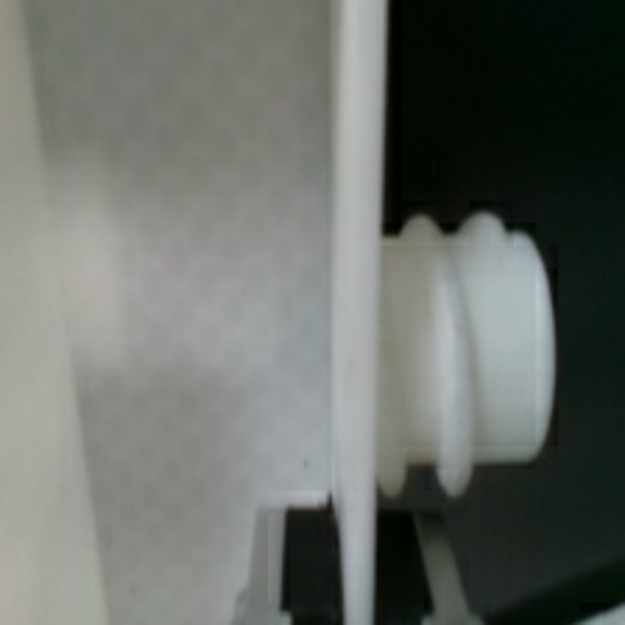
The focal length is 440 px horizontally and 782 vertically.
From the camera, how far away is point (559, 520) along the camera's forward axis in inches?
4.46

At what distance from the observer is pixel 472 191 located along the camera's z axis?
0.096m

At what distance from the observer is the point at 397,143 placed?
9.5 cm

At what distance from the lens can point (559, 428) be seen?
0.354 feet

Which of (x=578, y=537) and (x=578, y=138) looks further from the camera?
(x=578, y=537)

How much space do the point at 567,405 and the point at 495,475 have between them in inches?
0.76

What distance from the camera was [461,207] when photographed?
0.097m

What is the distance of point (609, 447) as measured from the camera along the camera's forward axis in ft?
0.357

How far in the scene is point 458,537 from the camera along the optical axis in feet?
0.377

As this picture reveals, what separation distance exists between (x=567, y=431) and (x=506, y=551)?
0.077 ft

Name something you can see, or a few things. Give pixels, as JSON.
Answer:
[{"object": "thin white panel", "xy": [358, 280]}, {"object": "ribbed white knob", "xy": [475, 378]}]

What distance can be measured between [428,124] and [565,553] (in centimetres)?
7.4

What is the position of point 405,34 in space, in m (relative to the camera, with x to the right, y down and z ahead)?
(0.018, -0.031, 0.091)

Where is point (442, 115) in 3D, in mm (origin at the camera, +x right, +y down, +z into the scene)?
(26, -23, 93)

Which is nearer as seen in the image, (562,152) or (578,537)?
(562,152)

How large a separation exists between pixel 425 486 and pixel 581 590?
47mm

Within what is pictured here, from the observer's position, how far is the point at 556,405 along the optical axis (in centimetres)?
10.7
